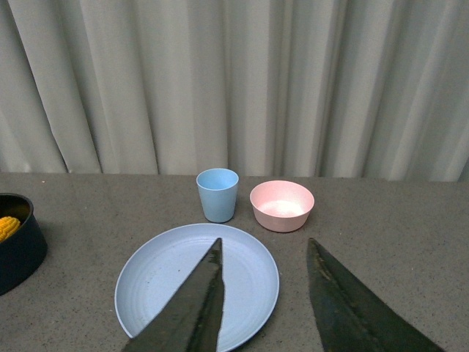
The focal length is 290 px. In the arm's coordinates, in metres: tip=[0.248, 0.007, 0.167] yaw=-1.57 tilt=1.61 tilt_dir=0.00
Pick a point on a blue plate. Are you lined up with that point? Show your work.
Blue plate: pixel (158, 279)
Where the gripper would land if lowered straight down: below the image
Offset right in the image ≈ -0.130 m
Offset up in the image ≈ 0.240 m
Image right, in the arm's axes = (cos(yaw), sin(yaw)) = (cos(-1.57), sin(-1.57)) = (0.001, -1.000)
Image up, in the arm's axes = (-sin(yaw), cos(yaw)) = (1.000, 0.001)
Move = offset right × image right + offset up × image up = -0.130 × (0.001, -1.000) + 0.240 × (1.000, 0.001) = (0.240, 0.130) m
Goal = tip + move = (0.248, 0.007) + (0.240, 0.130) = (0.488, 0.137) m
Distance to move = √(0.240² + 0.130²) = 0.273 m
Lined up (within 0.02 m)? 0.273 ≥ 0.02, so no
